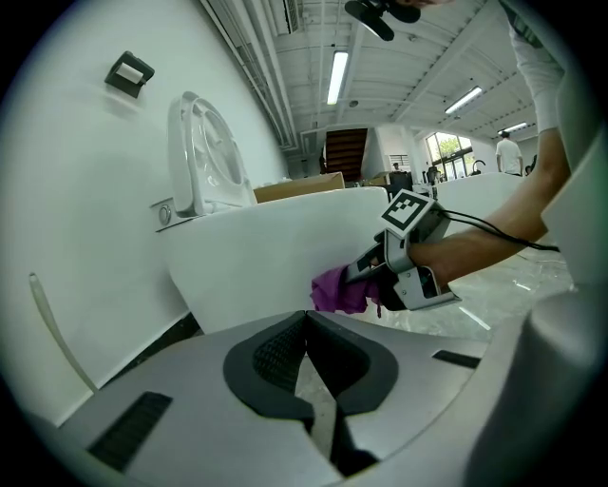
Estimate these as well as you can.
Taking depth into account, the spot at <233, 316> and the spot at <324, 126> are 4.270 m apart.
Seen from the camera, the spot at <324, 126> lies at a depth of 3.121 m.
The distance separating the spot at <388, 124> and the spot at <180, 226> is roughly 4.928 m.
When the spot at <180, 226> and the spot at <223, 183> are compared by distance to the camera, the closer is the spot at <180, 226>.
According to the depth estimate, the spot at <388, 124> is 2.982 m from the camera.
